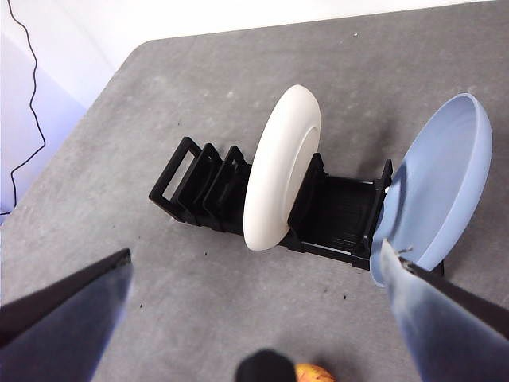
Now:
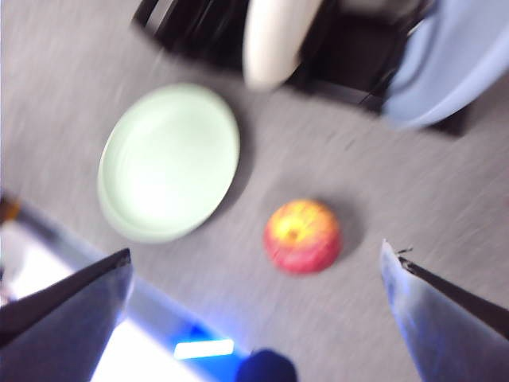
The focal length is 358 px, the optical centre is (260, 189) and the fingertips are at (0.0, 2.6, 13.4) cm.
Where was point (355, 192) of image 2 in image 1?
[354, 349]
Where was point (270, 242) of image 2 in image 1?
out of view
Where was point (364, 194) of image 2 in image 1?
[363, 350]
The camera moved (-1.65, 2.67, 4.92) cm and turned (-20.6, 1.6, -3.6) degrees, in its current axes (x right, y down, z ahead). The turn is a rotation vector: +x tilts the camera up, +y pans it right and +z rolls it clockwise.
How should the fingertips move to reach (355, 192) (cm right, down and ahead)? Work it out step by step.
Same point in image 1: (354, 349)
Lens distortion: small
With the camera's turn undone = (354, 349) rotated by (20.6, -1.6, 3.6) degrees = (330, 215)
Parallax in x = 330 - 355 = -25 px
Pixels from centre = 330 - 260 = 70 px
Depth = (focal length * move right - pixels from centre * move ahead) / parallax = (358 * (-1.65) - 70 * 4.92) / (-25) = (-590.7 - 344.4) / (-25) = -935.1 / (-25) = 37.4 cm
Right of the camera = (x - centre x) * depth / focal length = (355 - 260) * 37.4 / 358 = 9.9 cm
Down from the camera = (y - centre y) * depth / focal length = (192 - 189) * 37.4 / 358 = 0.3 cm
From the fingertips = (right, down, depth) - fingertips = (9.9, 0.3, 37.4) - (0.0, 2.6, 13.4) = (9.9, -2.3, 24.0) cm
Between the fingers? no
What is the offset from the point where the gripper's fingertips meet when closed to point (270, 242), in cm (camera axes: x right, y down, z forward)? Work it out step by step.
Same point in image 1: out of view, so can't triangulate
Estimated depth: about 33.7 cm
Right of the camera = (x - centre x) * depth / focal length = (270 - 260) * 33.7 / 358 = 0.9 cm
Down from the camera = (y - centre y) * depth / focal length = (242 - 189) * 33.7 / 358 = 5.0 cm
From the fingertips = (right, down, depth) - fingertips = (0.9, 5.0, 33.7) - (0.0, 2.6, 13.4) = (0.9, 2.4, 20.3) cm
Between the fingers? no
